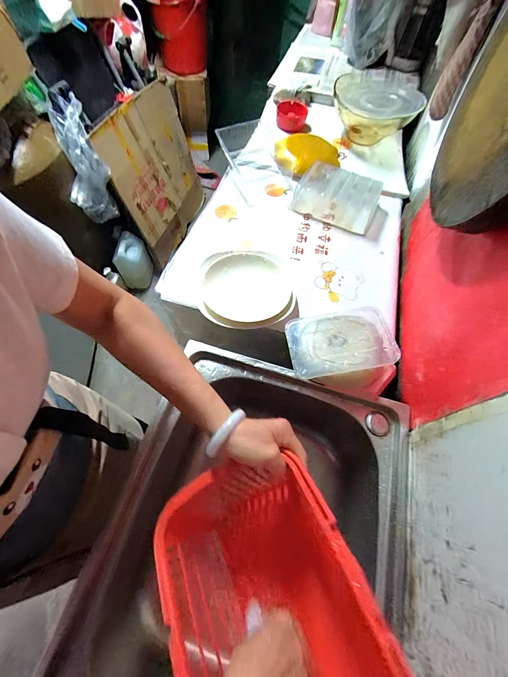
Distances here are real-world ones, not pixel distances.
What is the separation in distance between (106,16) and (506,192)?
176.8cm

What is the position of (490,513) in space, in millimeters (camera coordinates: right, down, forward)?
(220, 163, 260)

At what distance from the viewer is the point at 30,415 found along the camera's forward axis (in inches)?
9.87

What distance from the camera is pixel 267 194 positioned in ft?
2.43

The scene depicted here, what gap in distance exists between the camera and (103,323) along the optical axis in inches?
12.80

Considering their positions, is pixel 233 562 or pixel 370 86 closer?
pixel 233 562

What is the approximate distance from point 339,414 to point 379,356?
0.12m

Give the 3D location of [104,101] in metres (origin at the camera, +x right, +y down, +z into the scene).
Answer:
(-0.596, -0.947, 1.113)

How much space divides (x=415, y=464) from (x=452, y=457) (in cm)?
7.5

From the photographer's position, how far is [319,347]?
0.47 metres

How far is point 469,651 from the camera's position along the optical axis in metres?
0.24

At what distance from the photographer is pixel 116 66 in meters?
1.20

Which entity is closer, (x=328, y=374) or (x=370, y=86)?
(x=328, y=374)

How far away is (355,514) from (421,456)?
14.1 centimetres

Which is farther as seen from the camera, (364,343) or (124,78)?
(124,78)

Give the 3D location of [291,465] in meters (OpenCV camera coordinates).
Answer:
(0.042, 0.140, 0.308)

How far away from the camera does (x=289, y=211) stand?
2.343ft

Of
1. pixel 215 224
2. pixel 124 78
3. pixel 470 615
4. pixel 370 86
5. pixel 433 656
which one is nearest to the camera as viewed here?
pixel 470 615

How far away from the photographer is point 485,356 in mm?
324

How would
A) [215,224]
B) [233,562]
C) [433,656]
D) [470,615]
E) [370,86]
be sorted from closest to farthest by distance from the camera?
[470,615], [433,656], [233,562], [215,224], [370,86]

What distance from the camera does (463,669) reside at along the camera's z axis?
24.5 cm

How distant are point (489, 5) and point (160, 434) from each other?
0.96m

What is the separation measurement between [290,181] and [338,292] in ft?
1.19
